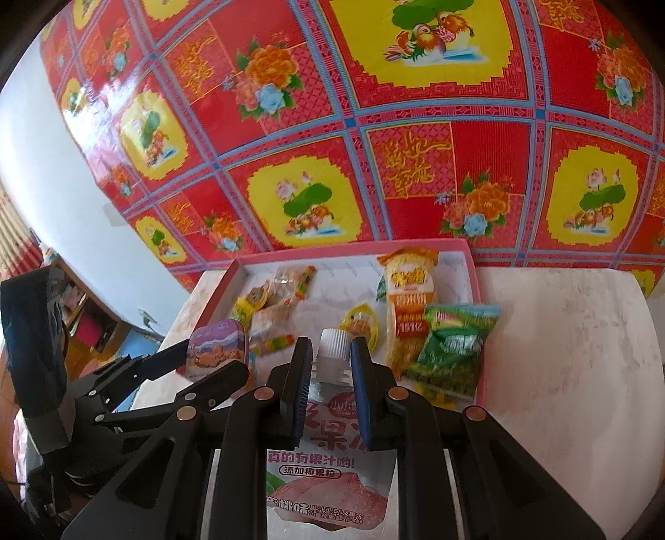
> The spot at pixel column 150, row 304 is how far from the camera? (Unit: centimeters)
About 73 cm from the camera.
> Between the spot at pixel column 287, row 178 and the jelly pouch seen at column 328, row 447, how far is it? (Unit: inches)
Around 9 in.
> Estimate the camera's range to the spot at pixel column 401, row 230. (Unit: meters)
The depth is 0.24 m.
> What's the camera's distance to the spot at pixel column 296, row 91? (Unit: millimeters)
Somewhere near 155 mm.
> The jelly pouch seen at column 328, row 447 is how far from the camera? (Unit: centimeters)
It's roughly 9 cm from the lens.
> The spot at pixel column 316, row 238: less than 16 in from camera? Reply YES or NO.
YES
